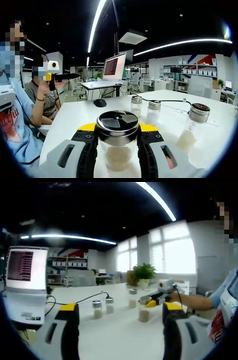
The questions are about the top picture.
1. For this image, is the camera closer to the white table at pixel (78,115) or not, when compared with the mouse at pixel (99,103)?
yes
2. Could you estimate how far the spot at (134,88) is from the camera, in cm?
about 337.0 centimeters
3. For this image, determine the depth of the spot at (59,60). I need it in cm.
about 341.0 centimeters
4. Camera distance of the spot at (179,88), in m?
about 3.833 meters
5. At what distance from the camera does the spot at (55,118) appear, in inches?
about 10.2 inches
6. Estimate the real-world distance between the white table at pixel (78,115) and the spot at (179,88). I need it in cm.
about 538.1 centimeters
